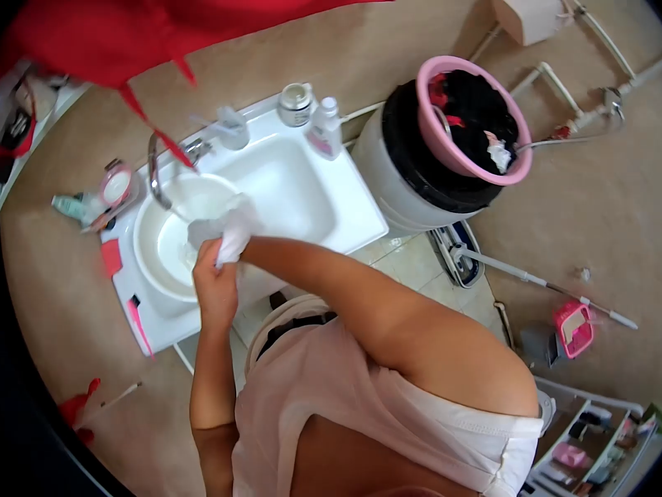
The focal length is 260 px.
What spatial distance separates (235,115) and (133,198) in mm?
348

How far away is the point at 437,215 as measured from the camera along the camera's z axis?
0.831 meters

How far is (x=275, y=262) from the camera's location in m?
0.374

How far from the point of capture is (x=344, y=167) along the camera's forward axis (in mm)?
661

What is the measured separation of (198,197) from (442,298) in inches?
53.54

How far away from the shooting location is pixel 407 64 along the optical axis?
0.692 meters

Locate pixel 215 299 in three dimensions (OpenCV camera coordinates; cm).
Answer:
(-15.0, 6.8, 30.2)

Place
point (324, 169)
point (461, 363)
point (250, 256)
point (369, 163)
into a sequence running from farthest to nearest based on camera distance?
point (369, 163)
point (324, 169)
point (250, 256)
point (461, 363)

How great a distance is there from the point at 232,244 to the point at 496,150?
2.290 feet

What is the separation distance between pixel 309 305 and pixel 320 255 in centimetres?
16.0

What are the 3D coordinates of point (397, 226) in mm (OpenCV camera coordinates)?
(245, -79, 914)

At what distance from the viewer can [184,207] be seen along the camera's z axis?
25.67 inches

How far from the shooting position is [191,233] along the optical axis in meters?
0.502

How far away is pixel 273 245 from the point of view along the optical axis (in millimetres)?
376

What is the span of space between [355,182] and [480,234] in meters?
1.112

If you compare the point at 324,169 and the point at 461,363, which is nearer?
the point at 461,363

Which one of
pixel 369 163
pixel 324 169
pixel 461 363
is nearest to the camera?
pixel 461 363

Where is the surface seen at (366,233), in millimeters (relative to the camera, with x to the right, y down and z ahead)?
(94, -39, 671)

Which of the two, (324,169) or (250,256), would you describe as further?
(324,169)

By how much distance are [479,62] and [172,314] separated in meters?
1.407

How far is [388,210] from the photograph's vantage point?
88.1 centimetres

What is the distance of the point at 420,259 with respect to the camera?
162.7cm
